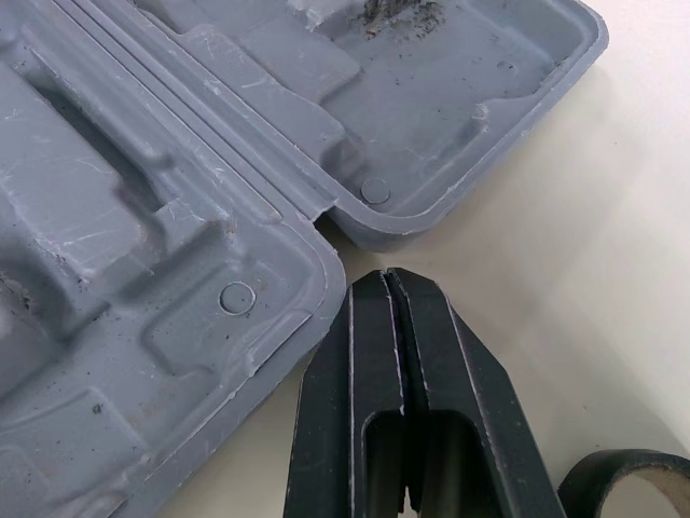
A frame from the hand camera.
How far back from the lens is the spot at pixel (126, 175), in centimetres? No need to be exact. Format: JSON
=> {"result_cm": 10}
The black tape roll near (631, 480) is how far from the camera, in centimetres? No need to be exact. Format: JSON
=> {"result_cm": 10}
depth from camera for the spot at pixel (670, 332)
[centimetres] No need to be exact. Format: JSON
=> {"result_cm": 11}
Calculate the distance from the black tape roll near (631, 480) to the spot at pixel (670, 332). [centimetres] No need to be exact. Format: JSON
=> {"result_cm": 4}
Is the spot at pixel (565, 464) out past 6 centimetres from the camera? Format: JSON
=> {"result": true}
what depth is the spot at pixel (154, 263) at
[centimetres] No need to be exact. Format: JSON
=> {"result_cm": 9}
